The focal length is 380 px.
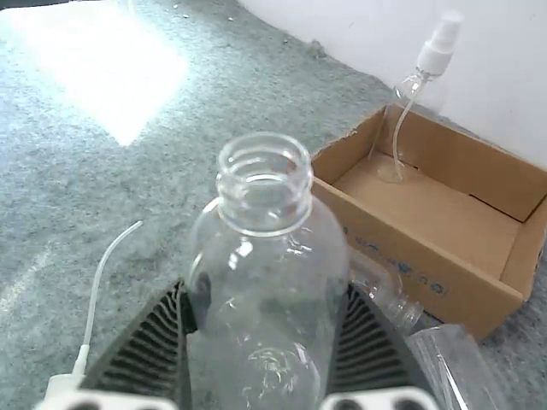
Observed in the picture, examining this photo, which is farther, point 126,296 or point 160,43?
point 160,43

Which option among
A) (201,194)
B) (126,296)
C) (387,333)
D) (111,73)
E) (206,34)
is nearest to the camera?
(387,333)

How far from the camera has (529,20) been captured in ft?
1.169

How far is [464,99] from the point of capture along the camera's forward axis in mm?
426

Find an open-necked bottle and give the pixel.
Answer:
(265, 256)

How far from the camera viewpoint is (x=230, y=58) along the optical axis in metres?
0.462

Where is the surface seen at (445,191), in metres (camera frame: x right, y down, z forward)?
(0.144, -0.012, 0.338)

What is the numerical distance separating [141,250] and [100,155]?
0.343 ft

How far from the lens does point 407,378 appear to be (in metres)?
0.081

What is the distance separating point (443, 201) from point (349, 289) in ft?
0.798

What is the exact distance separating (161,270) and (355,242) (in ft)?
0.430

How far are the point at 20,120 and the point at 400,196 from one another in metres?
0.331

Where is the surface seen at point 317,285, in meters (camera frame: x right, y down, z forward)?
(0.011, 0.023, 0.113)

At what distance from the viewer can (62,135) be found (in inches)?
12.71

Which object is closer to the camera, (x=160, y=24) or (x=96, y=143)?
(x=96, y=143)

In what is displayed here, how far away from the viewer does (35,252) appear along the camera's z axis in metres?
0.244

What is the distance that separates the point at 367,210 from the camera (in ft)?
0.802

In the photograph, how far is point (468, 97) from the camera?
0.422m
